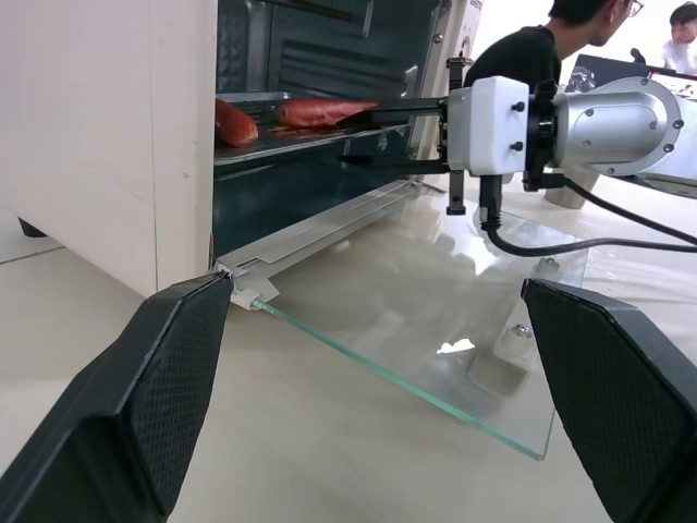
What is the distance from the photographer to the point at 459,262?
0.356 meters

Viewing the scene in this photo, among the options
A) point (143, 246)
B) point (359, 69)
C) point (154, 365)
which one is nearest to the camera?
point (154, 365)

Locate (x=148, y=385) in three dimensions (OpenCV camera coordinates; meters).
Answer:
(-0.028, 0.017, 0.061)

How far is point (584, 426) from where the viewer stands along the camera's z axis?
0.249ft

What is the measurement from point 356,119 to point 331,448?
0.232m

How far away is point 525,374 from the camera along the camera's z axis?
0.787ft

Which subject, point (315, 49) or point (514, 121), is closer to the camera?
point (514, 121)

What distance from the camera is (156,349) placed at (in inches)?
2.52

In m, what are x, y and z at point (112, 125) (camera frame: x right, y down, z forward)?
(-0.104, -0.061, 0.188)

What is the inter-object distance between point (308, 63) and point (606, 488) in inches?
18.45

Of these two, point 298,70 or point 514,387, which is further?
point 298,70

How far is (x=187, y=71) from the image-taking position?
0.515 feet

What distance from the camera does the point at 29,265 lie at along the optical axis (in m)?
0.266

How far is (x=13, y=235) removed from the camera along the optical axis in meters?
0.293

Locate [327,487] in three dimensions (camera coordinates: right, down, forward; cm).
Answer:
(-0.8, 8.9, 16.9)

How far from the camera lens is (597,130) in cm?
24.9

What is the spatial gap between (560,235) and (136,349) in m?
0.438

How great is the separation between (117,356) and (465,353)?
220 mm

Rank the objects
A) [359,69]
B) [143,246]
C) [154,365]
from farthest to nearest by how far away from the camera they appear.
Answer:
[359,69], [143,246], [154,365]

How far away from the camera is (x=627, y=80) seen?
0.253m

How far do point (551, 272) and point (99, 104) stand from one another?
331mm

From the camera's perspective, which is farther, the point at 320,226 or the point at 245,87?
the point at 245,87

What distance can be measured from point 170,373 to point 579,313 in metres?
0.073
